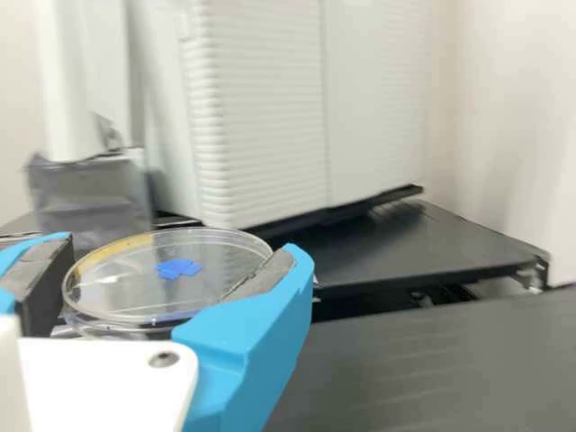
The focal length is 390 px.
Any idea how far point [425, 217] is from point [376, 208]? Use a full sentence. Answer: The real-world distance between point [425, 217] and point [376, 208] is approximately 7.3 cm.
In terms of distance to the camera, which is greater: point [57, 175] or point [425, 217]? Use a full sentence. Answer: Of point [57, 175] and point [425, 217], the one with the larger depth is point [425, 217].
Can you tell how far point [246, 76] is from the camera? Use a full sentence. Answer: Along the camera's viewing axis, point [246, 76] is 33.3 cm out.
